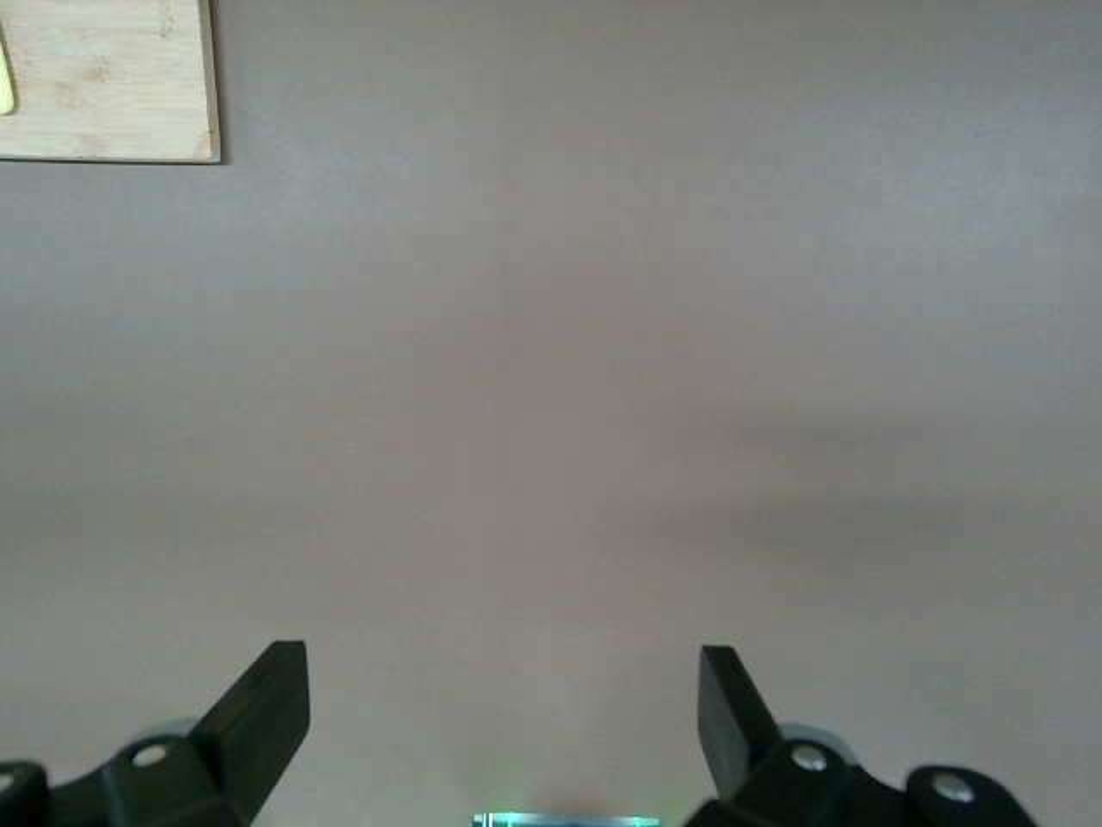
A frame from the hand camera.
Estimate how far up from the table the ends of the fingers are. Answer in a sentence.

The drop is 42.7 cm.

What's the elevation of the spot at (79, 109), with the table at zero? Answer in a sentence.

It's 1.5 cm up.

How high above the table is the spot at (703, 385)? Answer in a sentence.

Its height is 0.0 cm.

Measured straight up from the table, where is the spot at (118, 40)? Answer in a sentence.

It's 1.8 cm up.

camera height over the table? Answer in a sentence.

The camera is at 57.3 cm.

